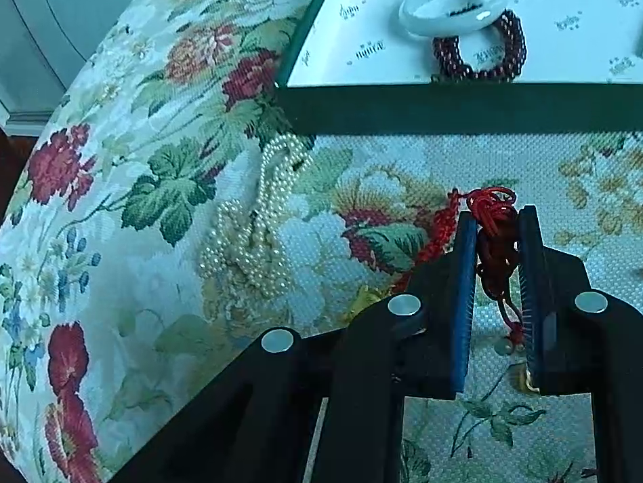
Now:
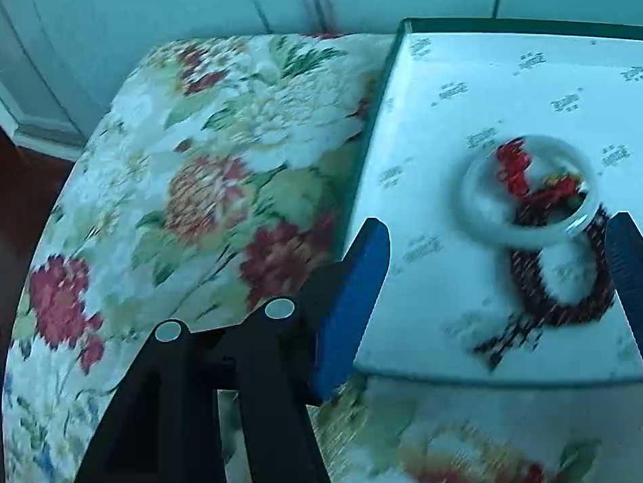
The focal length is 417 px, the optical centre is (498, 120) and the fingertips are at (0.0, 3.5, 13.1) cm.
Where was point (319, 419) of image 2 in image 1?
[267, 170]
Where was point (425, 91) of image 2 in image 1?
out of view
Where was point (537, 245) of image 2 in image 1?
[457, 32]
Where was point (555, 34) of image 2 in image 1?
out of view
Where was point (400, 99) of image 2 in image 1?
out of view
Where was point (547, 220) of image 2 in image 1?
[464, 13]
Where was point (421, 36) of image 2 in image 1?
out of view
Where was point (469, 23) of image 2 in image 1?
out of view
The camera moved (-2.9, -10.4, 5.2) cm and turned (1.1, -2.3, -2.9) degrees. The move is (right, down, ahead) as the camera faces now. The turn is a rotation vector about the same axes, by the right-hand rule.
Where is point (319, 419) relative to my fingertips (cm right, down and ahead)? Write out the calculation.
Same point in image 1: (267, 170)
Lens distortion: too large to triangulate
Estimated depth ≈ 13.3 cm
Right of the camera ≈ -7.7 cm
Down from the camera ≈ 12.9 cm
Offset = (right, down, depth) − fingertips = (-7.7, 12.9, 13.3) − (0.0, 3.5, 13.1) = (-7.7, 9.4, 0.2) cm
Would closing now pinch that exact spot? no
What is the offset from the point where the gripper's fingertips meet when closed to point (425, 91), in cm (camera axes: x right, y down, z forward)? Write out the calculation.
Same point in image 1: out of view, so can't triangulate
Estimated depth ≈ 26.4 cm
Right of the camera = (x − centre x) × depth ÷ focal length = (425 − 498) × 26.4 ÷ 417 = -4.6 cm
Down from the camera = (y − centre y) × depth ÷ focal length = (91 − 120) × 26.4 ÷ 417 = -1.8 cm
Offset = (right, down, depth) − fingertips = (-4.6, -1.8, 26.4) − (0.0, 3.5, 13.1) = (-4.6, -5.3, 13.3) cm
Would closing now pinch that exact spot? no
